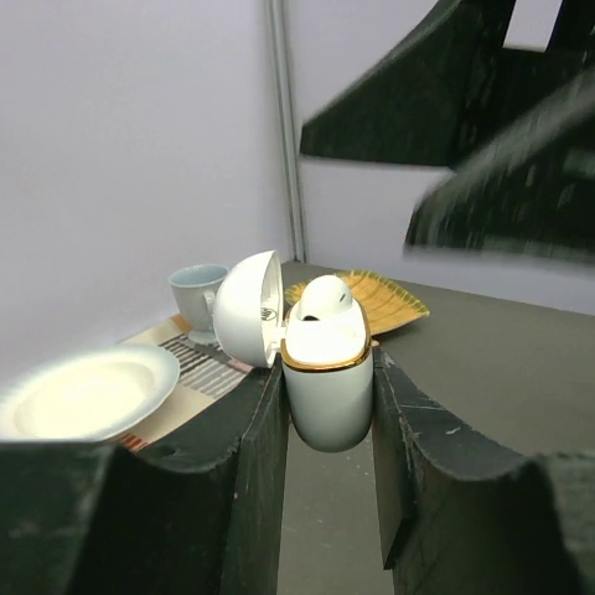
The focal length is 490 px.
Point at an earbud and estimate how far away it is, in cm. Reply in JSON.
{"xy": [327, 298], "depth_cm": 13.6}
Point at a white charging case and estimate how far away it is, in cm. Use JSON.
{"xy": [322, 341], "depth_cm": 12.0}
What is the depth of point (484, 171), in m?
0.10
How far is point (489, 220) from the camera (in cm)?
10.3
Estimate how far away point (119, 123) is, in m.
0.70
